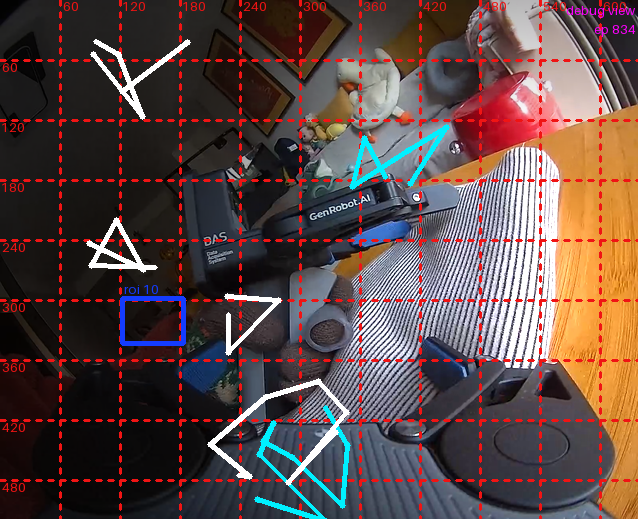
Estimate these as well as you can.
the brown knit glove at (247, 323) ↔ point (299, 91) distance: 2.43m
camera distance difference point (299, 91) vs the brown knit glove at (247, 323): 1.91m
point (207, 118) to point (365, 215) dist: 3.74m
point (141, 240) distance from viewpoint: 4.68m
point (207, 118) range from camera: 3.10m
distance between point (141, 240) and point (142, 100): 3.10m
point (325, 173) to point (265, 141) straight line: 1.08m
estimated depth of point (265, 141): 2.88m
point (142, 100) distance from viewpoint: 2.21m
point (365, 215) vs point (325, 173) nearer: point (365, 215)
